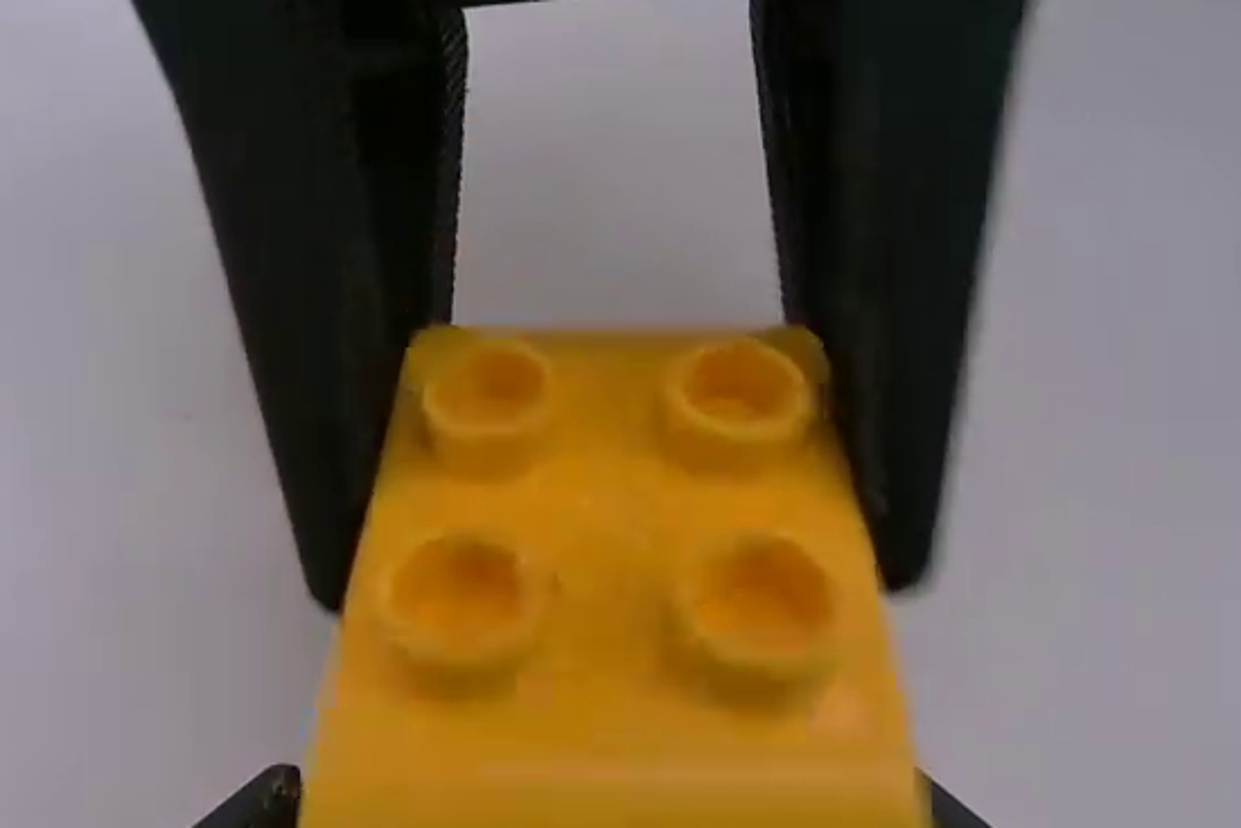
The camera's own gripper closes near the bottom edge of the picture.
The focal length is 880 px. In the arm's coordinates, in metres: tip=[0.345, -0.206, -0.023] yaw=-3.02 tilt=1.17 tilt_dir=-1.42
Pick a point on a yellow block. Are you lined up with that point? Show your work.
Yellow block: pixel (614, 797)
Going straight down, the gripper lands at: (576, 819)
Gap right in the picture ≈ 0.006 m
Gap up in the picture ≈ -0.017 m (as if seen from straight overhead; perspective puts the point's pixel above the landing spot)
Picture right, in the arm's axes = (cos(yaw), sin(yaw)) = (cos(-3.02), sin(-3.02)) = (-0.993, -0.121)
Picture up, in the arm's axes = (-sin(yaw), cos(yaw)) = (0.121, -0.993)
Move = gap right × picture right + gap up × picture up = 0.006 × (-0.993, -0.121) + (-0.017) × (0.121, -0.993) = (-0.008, 0.016) m
Goal = tip + move = (0.345, -0.206) + (-0.008, 0.016) = (0.337, -0.190) m
Distance to move = √((-0.008)² + 0.016²) = 0.018 m
Lined up (within 0.02 m)? 0.018 < 0.02, so yes
